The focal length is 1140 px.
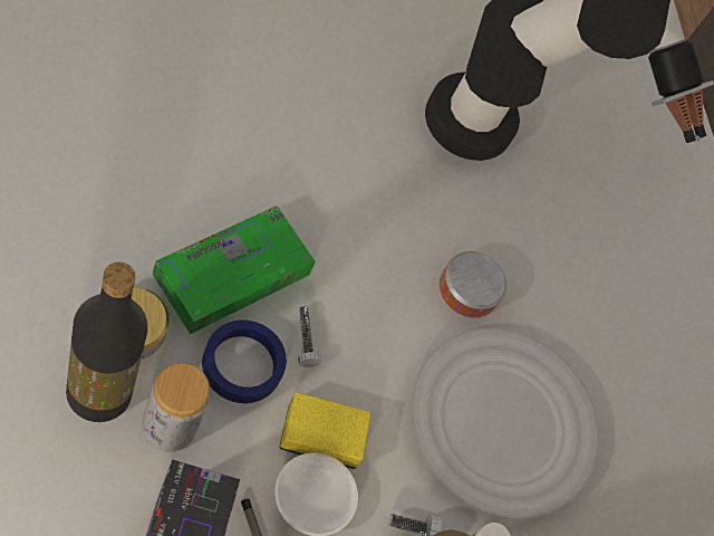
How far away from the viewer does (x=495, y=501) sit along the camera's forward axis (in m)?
1.381

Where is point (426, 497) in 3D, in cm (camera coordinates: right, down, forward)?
(8.4, 27.7, 137.5)

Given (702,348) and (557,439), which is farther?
(702,348)

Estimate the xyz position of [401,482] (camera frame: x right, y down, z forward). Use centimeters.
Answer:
(5.3, 25.9, 137.5)

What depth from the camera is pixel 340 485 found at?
134.3 centimetres

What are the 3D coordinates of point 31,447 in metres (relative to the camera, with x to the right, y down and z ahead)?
(-0.366, 0.202, 1.280)

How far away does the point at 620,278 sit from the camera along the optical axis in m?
1.601

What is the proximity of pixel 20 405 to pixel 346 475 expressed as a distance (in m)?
0.383

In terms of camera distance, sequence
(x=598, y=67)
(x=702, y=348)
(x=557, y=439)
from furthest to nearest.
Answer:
(x=598, y=67) > (x=702, y=348) > (x=557, y=439)

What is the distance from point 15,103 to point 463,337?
65.6 centimetres

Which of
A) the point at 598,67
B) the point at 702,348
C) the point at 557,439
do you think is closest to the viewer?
the point at 557,439

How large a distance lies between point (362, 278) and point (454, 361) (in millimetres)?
162

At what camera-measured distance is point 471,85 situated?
4.949 ft

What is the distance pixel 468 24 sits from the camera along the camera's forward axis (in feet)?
5.733

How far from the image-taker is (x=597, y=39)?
1.381 m

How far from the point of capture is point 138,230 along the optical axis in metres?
1.439

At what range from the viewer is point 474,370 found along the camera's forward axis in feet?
4.812

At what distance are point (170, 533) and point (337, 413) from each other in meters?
0.285

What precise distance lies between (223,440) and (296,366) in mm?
134

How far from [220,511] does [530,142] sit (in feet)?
2.545

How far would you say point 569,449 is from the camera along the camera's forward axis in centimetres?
144.5
